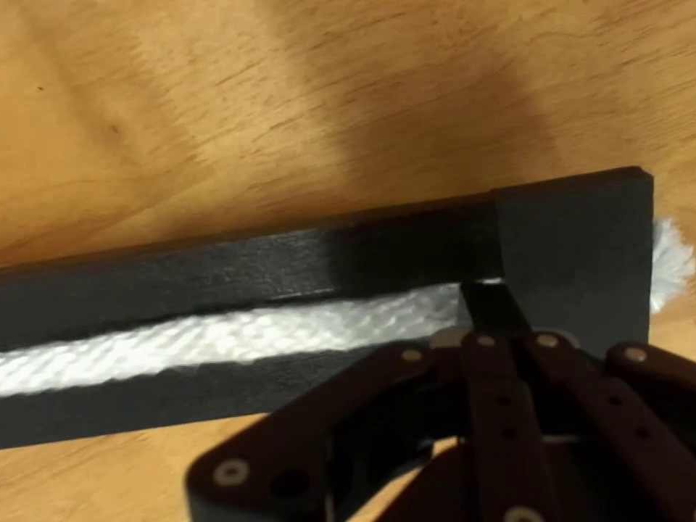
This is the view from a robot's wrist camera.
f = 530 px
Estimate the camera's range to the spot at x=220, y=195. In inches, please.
about 9.0 in

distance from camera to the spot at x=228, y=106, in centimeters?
about 21.5 cm

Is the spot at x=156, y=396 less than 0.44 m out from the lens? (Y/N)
Y

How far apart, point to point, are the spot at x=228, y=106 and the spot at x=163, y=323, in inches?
about 3.5 in

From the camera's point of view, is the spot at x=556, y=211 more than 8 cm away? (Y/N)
Y

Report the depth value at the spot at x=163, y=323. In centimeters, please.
about 18.7 cm

